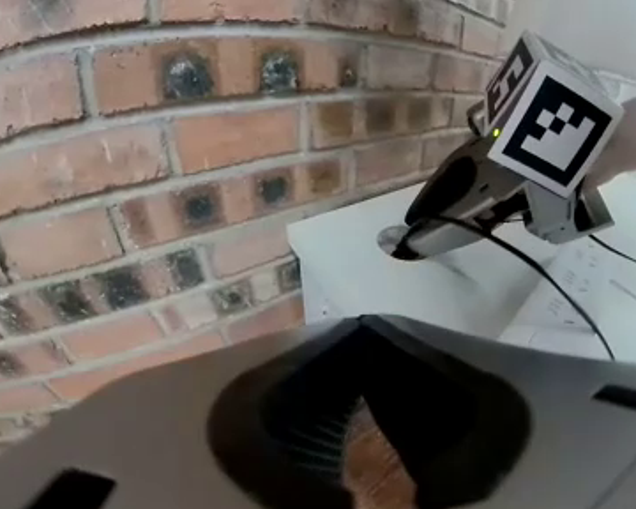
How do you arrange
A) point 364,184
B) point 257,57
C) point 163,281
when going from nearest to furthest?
point 257,57 → point 163,281 → point 364,184

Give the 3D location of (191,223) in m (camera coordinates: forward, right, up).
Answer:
(0.240, -0.117, 0.025)

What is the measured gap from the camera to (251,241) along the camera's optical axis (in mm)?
284

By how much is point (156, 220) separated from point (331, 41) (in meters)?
0.227

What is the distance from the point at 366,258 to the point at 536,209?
0.484 ft

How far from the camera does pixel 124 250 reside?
0.221 meters

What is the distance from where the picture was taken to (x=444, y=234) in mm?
204

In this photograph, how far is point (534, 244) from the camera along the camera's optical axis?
246mm

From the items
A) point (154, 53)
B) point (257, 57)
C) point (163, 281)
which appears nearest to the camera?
point (154, 53)

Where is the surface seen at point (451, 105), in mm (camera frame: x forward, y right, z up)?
(315, 193, 211)

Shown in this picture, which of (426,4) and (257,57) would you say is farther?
(426,4)

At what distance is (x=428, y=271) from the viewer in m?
0.231

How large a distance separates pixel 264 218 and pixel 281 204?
0.023m

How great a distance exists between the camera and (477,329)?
18.2 centimetres

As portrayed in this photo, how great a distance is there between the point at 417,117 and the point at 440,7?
5.77 inches

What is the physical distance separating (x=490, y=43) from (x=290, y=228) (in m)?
0.418

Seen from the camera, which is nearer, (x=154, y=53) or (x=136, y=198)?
(x=154, y=53)

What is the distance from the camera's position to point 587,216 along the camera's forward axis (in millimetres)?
153

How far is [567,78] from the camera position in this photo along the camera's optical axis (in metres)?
0.079

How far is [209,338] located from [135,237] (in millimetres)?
164

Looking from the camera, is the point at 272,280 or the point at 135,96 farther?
the point at 272,280

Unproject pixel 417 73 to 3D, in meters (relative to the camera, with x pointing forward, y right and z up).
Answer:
(0.257, 0.119, 0.215)

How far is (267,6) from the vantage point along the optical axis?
153 millimetres
